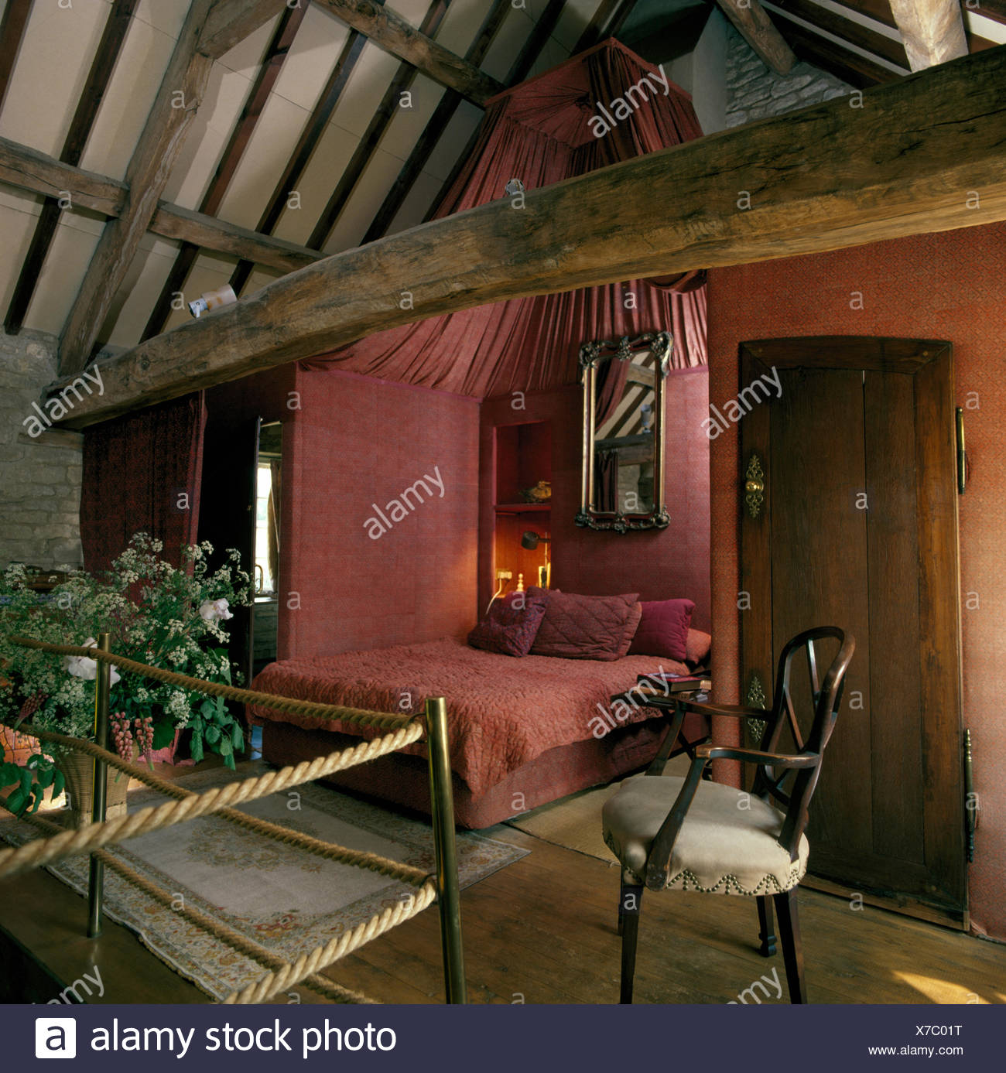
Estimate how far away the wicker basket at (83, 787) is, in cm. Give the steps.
Opposite edges: (79, 751), (79, 826)
True size ≈ 24.9 cm
Size in the image = 826 - 751 = 75 px
Focal length ≈ 710 px
Distance from the camera = focal length · true size / size in the image = 710 · 24.9 / 75 = 235.7 cm
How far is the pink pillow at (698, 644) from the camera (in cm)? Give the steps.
Opposite edges: (697, 629), (697, 665)
True size ≈ 21.7 cm
Size in the image = 665 - 629 = 36 px
Distance from the camera = focal length · true size / size in the image = 710 · 21.7 / 36 = 428.0 cm
